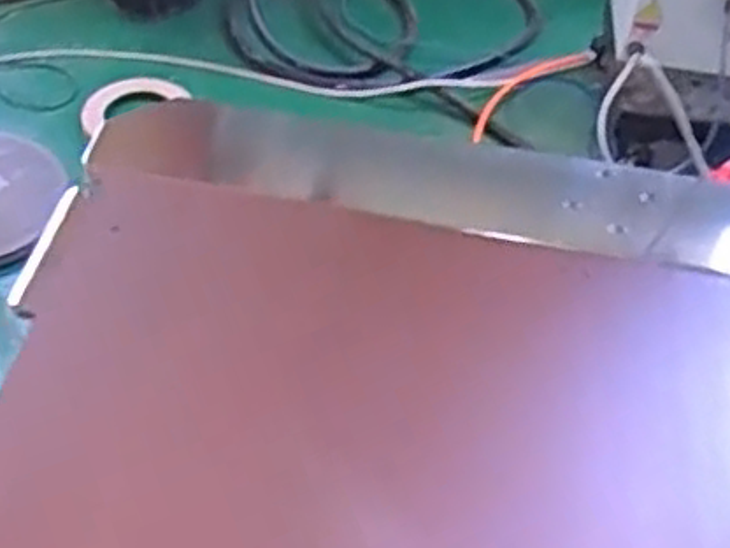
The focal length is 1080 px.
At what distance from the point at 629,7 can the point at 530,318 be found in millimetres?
2083

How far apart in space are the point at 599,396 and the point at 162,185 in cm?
37.2

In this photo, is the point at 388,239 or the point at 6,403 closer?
the point at 6,403

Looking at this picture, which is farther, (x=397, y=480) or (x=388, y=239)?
(x=388, y=239)

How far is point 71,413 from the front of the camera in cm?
69.3

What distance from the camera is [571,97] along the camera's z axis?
289.0 centimetres

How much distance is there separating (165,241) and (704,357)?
392mm

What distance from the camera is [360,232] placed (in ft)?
2.726

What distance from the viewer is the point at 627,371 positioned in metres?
0.744

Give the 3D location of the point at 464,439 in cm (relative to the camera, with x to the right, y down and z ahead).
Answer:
(6.2, 10.6, 70.5)

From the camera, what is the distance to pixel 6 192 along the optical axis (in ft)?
7.889

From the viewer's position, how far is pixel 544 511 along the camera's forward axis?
2.197ft

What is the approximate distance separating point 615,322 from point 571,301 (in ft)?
0.108

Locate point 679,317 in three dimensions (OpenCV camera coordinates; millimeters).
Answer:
(219, 30, 783)

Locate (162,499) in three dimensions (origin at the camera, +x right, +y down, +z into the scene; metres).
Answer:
(-0.125, 0.139, 0.662)

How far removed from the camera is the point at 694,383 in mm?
748

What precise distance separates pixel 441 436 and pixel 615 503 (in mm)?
112

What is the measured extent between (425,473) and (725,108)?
216.0 cm

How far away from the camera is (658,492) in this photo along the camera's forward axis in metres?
0.693

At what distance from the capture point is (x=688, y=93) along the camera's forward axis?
2.648 m
